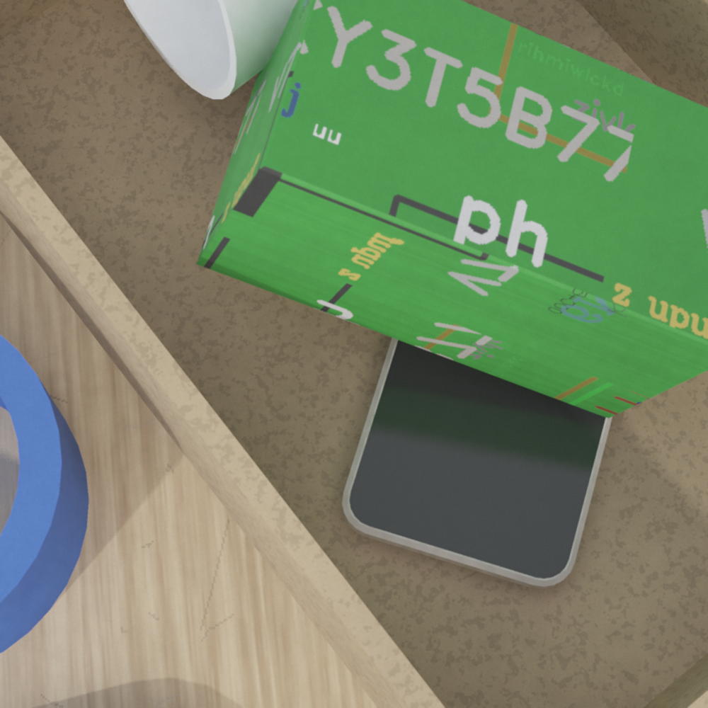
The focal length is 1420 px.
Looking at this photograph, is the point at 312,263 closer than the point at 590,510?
Yes

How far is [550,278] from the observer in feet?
1.121

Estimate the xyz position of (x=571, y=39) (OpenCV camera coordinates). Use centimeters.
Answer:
(7.1, -10.3, 46.6)

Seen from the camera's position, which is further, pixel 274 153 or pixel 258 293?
pixel 258 293

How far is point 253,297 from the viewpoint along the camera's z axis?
435mm

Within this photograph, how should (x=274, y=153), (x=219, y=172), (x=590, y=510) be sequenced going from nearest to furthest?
(x=274, y=153) < (x=590, y=510) < (x=219, y=172)

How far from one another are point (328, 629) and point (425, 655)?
1.53 inches

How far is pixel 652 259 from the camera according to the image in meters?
0.353

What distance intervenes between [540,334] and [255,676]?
0.419 feet

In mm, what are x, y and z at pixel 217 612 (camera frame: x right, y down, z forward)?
(-39, 75, 409)

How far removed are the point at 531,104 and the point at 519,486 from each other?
0.380 ft

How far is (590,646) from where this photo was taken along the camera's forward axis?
1.332ft

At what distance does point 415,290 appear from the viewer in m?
0.365

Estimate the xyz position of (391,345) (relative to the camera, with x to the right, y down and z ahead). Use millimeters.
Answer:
(11, -3, 425)

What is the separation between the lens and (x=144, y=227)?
441 mm

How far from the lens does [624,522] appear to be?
41.7cm

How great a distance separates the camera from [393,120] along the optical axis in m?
0.340

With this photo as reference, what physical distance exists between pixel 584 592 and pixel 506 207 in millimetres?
128

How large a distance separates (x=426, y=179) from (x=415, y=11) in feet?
0.147

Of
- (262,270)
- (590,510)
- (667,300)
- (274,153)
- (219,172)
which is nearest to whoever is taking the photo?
(274,153)

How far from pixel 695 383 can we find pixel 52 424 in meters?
0.192

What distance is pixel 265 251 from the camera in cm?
36.7
